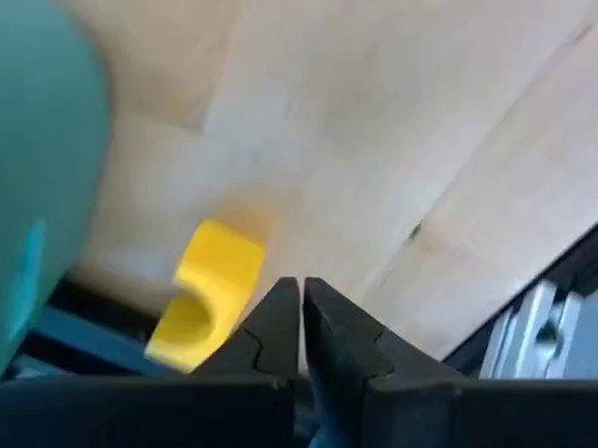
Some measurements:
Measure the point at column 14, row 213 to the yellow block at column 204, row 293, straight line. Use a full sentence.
Between the point at column 14, row 213 and the yellow block at column 204, row 293, the distance is 0.078 meters.
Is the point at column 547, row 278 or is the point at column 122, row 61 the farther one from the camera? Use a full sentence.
Between the point at column 547, row 278 and the point at column 122, row 61, the greater distance from the camera belongs to the point at column 547, row 278.
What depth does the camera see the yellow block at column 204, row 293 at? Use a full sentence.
The range from the camera to the yellow block at column 204, row 293 is 0.163 meters.
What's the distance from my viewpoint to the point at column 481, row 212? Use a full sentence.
In camera coordinates, the point at column 481, row 212 has a depth of 0.156 meters.
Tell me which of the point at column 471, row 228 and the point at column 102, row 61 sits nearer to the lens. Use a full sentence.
Of the point at column 471, row 228 and the point at column 102, row 61, the lower depth value goes to the point at column 102, row 61.
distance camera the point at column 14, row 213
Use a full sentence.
The depth at the point at column 14, row 213 is 0.102 meters.
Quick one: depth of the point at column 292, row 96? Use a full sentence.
The point at column 292, row 96 is at a depth of 0.138 meters.
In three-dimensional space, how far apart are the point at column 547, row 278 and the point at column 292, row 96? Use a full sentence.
The estimated distance from the point at column 292, row 96 to the point at column 547, row 278 is 0.125 meters.
